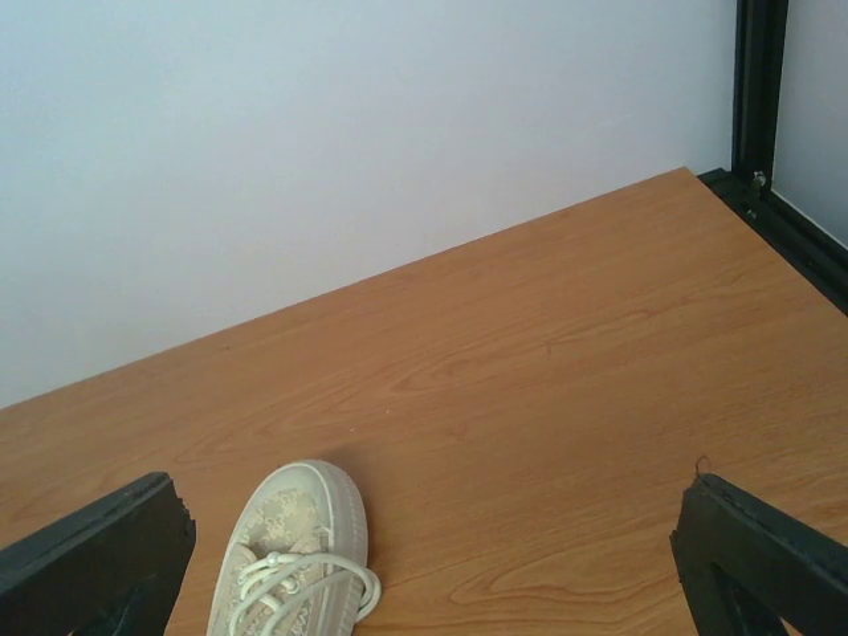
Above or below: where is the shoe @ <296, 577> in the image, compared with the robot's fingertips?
below
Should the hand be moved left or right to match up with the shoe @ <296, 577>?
left
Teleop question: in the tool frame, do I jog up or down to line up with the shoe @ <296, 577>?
down
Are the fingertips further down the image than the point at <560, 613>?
no
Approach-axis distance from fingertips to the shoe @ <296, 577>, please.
14.3 cm
